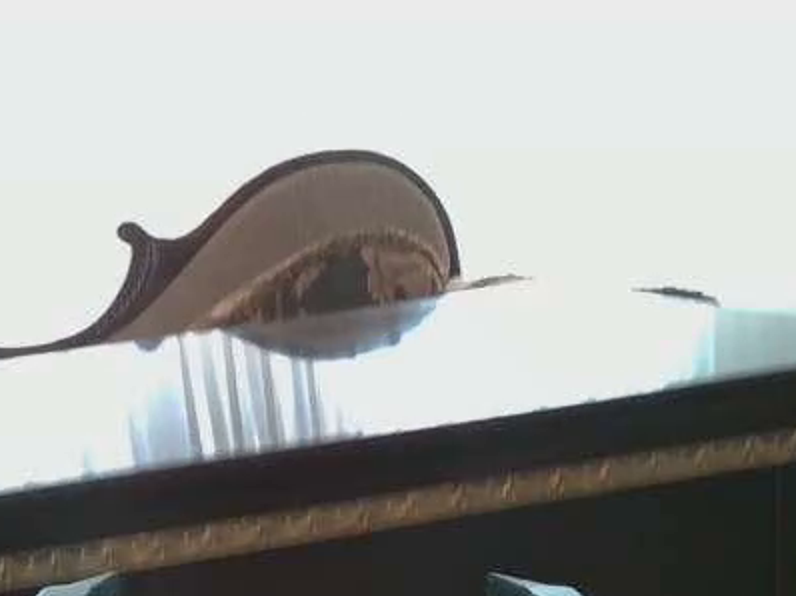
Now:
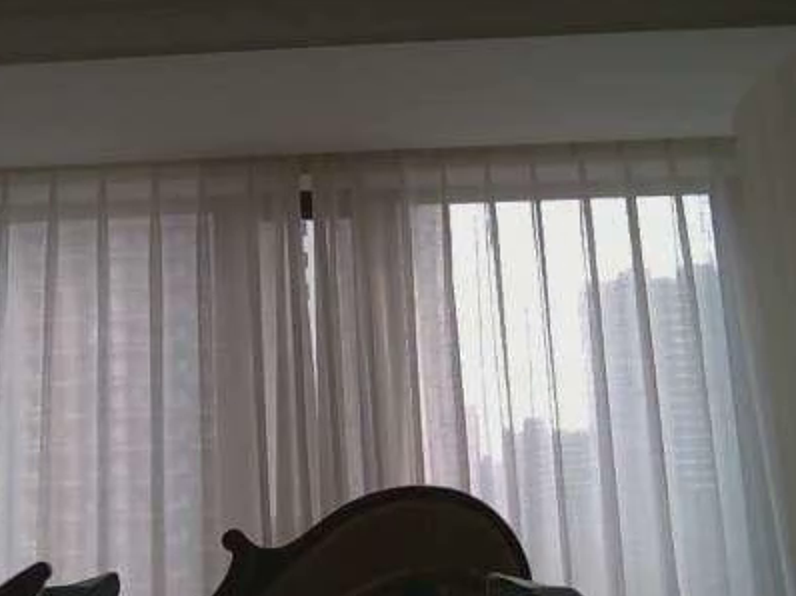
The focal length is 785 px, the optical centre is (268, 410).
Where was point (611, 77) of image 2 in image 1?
out of view
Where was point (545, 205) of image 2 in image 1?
out of view
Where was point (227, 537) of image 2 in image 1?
[120, 227]
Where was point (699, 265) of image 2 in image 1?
out of view
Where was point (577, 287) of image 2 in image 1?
out of view
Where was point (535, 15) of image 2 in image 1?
out of view
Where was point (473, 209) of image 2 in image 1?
out of view
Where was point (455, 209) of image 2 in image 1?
out of view
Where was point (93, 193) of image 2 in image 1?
out of view
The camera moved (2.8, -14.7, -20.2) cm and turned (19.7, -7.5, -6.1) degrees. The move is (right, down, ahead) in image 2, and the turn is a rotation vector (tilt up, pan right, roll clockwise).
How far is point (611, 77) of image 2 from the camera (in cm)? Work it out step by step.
In image 1: out of view, so can't triangulate
Estimated depth ≈ 227.4 cm
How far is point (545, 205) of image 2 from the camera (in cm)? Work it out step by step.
In image 1: out of view, so can't triangulate
Estimated depth ≈ 291.2 cm
